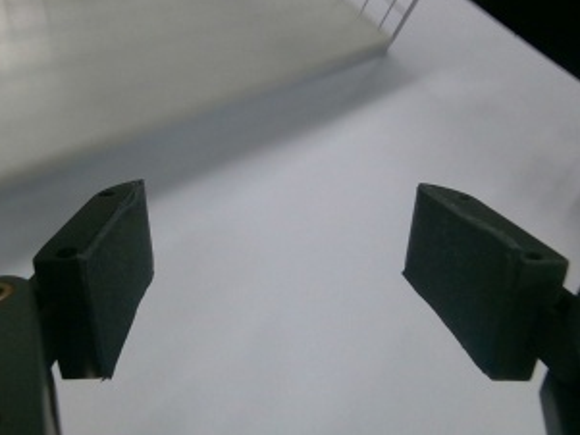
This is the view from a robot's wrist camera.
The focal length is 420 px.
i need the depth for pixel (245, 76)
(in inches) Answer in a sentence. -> The z-distance from the camera to pixel (245, 76) is 12.0 inches.
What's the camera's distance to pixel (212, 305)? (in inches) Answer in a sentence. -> The depth of pixel (212, 305) is 8.4 inches.
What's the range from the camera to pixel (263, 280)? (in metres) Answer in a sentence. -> Pixel (263, 280) lies at roughly 0.231 metres from the camera.
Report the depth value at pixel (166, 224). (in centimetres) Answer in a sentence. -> Pixel (166, 224) sits 22.9 centimetres from the camera.
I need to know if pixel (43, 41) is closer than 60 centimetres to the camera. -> Yes
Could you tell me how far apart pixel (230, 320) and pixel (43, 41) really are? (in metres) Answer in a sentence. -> The straight-line distance between pixel (230, 320) and pixel (43, 41) is 0.214 metres.
